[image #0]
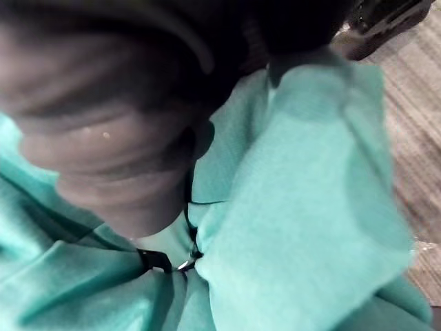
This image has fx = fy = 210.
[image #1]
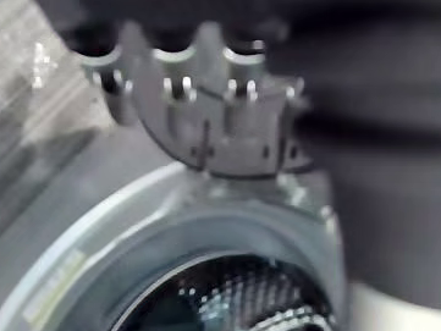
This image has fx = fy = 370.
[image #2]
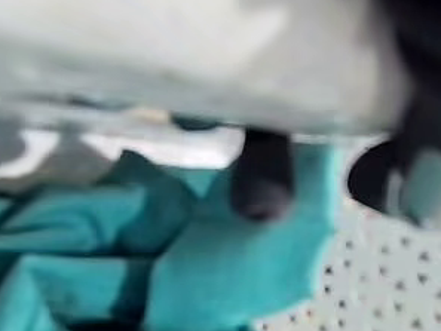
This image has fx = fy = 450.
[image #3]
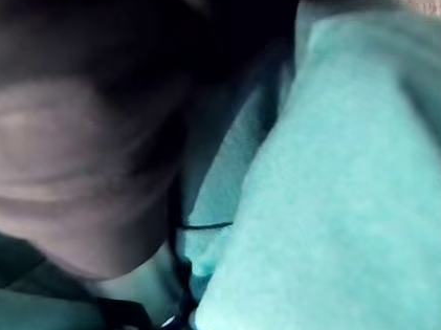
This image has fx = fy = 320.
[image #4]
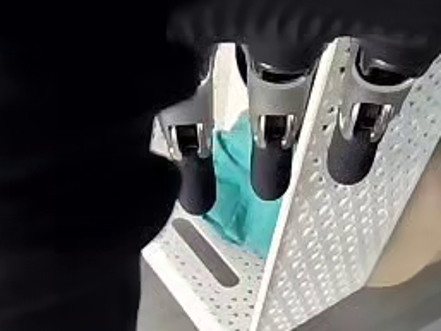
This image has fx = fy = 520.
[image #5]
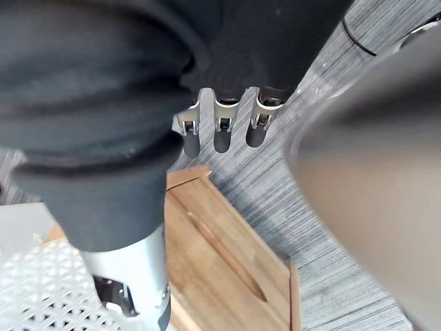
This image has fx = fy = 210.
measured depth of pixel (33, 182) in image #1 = 61.7 centimetres.
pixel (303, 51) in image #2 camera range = 6.5 centimetres.
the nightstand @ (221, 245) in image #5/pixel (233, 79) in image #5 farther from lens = The nightstand @ (221, 245) in image #5.
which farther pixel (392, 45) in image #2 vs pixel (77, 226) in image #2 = Pixel (77, 226) in image #2.
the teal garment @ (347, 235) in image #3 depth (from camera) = 5.4 centimetres.
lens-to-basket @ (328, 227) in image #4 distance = 33.6 centimetres.
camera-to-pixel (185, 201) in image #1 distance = 41.9 centimetres.
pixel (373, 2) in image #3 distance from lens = 5.8 centimetres.
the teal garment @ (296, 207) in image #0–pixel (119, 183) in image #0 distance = 5.1 centimetres.
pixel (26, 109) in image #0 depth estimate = 4.0 centimetres.
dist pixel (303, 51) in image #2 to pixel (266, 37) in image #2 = 0.7 centimetres.
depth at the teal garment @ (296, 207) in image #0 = 5.1 centimetres.
